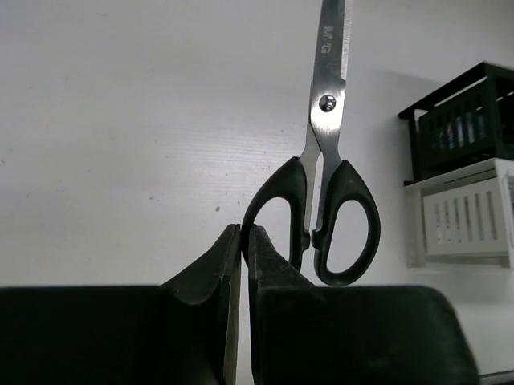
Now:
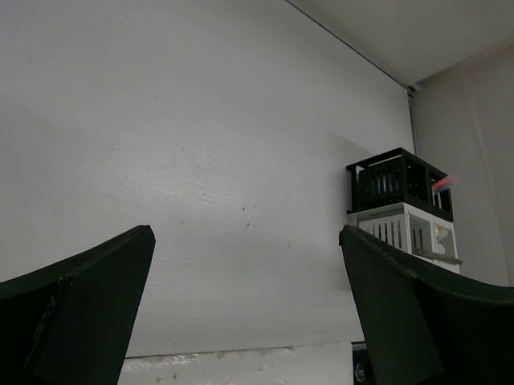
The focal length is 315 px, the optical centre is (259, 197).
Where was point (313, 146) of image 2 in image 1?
hidden
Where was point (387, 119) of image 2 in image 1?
[473, 27]
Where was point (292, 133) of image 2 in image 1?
[299, 81]
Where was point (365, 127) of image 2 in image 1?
[430, 48]
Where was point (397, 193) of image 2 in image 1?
[484, 145]
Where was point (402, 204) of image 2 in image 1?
[493, 162]
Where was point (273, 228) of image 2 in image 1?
[274, 227]
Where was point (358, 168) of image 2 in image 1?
[418, 113]
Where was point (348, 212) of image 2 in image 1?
[406, 183]
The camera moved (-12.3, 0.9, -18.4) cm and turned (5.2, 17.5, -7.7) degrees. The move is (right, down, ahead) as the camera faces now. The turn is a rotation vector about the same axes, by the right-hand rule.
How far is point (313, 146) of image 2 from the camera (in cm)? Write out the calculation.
Match in image 1: hidden, so can't triangulate
Estimated depth ≈ 63.8 cm
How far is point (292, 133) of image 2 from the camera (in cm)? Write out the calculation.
Match in image 1: (299, 81)
Lens distortion: small
Corrected for the turn = (299, 81) rotated by (-5.2, -17.5, 7.7) degrees = (215, 112)
Shift in x = 215 - 292 = -77 px
Pixels from centre = 215 - 259 = -44 px
Depth = (focal length · move right - pixels from centre · move ahead) / shift = (315 · (-12.3) - (-44) · (-18.4)) / (-77) = (-3874.5 - 809.6) / (-77) = -4684.1 / (-77) = 60.8 cm
